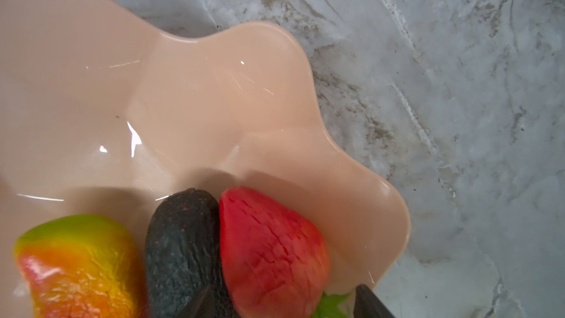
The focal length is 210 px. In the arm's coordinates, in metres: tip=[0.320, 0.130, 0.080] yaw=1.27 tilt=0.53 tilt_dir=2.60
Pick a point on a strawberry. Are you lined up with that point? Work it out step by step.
Strawberry: at (273, 249)
Where the gripper would land: (282, 295)
Error right in the image ≈ -0.004 m
Error up in the image ≈ 0.019 m
Image right, in the arm's axes = (cos(yaw), sin(yaw)) = (cos(1.27), sin(1.27)) = (0.296, 0.955)
Image up, in the arm's axes = (-sin(yaw), cos(yaw)) = (-0.955, 0.296)
Move = error right × image right + error up × image up = -0.004 × (0.296, 0.955) + 0.019 × (-0.955, 0.296) = (-0.019, 0.002) m
Goal = tip + move = (0.320, 0.130) + (-0.019, 0.002) = (0.301, 0.132) m
Distance to move = √((-0.019)² + 0.002²) = 0.019 m
Lined up (within 0.02 m)? 0.019 < 0.02, so yes
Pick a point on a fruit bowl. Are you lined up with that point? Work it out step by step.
Fruit bowl: at (130, 113)
Where the gripper would land: (282, 295)
Error right in the image ≈ -0.083 m
Error up in the image ≈ 0.084 m
Image right, in the arm's axes = (cos(yaw), sin(yaw)) = (cos(1.27), sin(1.27)) = (0.296, 0.955)
Image up, in the arm's axes = (-sin(yaw), cos(yaw)) = (-0.955, 0.296)
Move = error right × image right + error up × image up = -0.083 × (0.296, 0.955) + 0.084 × (-0.955, 0.296) = (-0.105, -0.054) m
Goal = tip + move = (0.320, 0.130) + (-0.105, -0.054) = (0.215, 0.076) m
Distance to move = √((-0.105)² + (-0.054)²) = 0.118 m
Lined up (within 0.02 m)? 0.118 ≥ 0.02, so no
